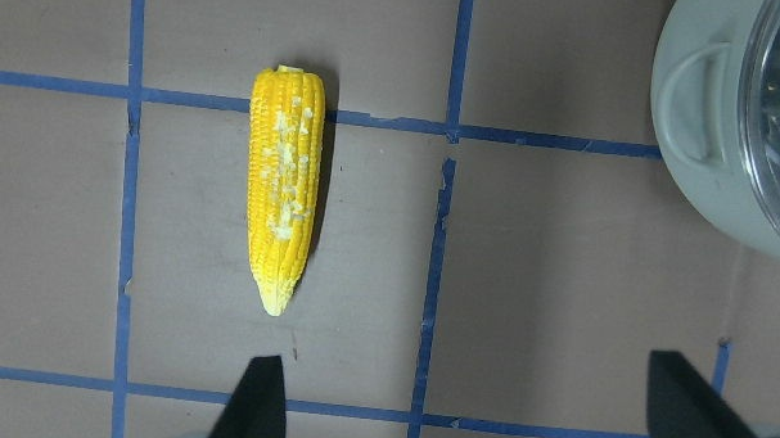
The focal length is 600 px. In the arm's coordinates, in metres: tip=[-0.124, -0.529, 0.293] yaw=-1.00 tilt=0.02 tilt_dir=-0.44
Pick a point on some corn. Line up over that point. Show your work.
Corn: at (287, 112)
Where the gripper would land: (427, 188)
Error right in the picture ~ -0.094 m
Error up in the picture ~ 0.063 m
Picture right, in the arm's axes = (cos(yaw), sin(yaw)) = (cos(-1.00), sin(-1.00)) = (0.540, -0.841)
Picture up, in the arm's axes = (-sin(yaw), cos(yaw)) = (0.841, 0.540)
Move = error right * picture right + error up * picture up = -0.094 * (0.540, -0.841) + 0.063 * (0.841, 0.540) = (0.002, 0.113) m
New position = tip + move = (-0.124, -0.529) + (0.002, 0.113) = (-0.122, -0.416) m
Distance to move = sqrt(0.002**2 + 0.113**2) = 0.113 m
Lined up already (within 0.02 m)? 0.113 >= 0.02, so no
